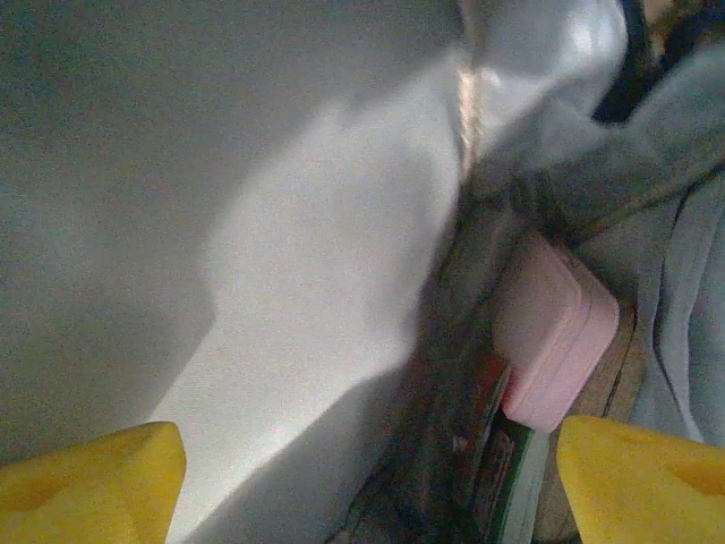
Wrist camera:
Pixel x=80, y=423 has a depth from the camera of 9.9 centimeters.
Of pixel x=159, y=238 and pixel x=53, y=503, the one nearer the lens is pixel x=53, y=503.
From where the picture was taken, pixel x=1, y=160 is about 8.4 centimeters away.
Comparing pixel x=173, y=274 and pixel x=170, y=460, the more distant object is pixel x=173, y=274.
